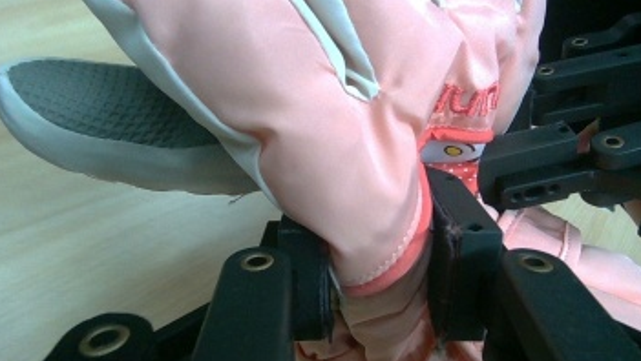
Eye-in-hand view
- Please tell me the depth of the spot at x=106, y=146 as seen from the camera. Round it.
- It's 9 centimetres away.
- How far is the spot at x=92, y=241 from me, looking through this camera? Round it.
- Close to 20 centimetres.
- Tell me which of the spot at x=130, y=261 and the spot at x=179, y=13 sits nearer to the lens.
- the spot at x=179, y=13
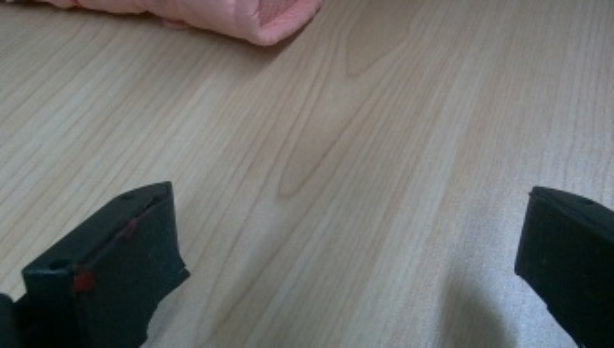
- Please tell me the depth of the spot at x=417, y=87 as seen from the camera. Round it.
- It's 15 centimetres away.
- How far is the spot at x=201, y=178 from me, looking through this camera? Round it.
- Close to 14 centimetres.
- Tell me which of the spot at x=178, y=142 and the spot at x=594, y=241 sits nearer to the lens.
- the spot at x=594, y=241
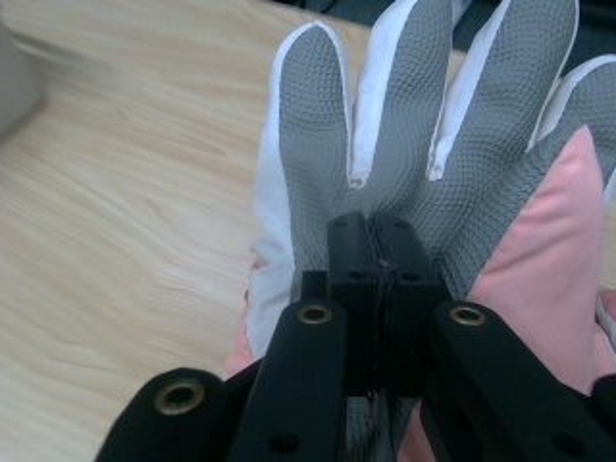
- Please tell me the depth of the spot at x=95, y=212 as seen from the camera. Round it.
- It's 28 centimetres away.
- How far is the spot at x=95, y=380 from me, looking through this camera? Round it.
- Close to 22 centimetres.
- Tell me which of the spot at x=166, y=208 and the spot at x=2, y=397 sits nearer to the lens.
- the spot at x=2, y=397
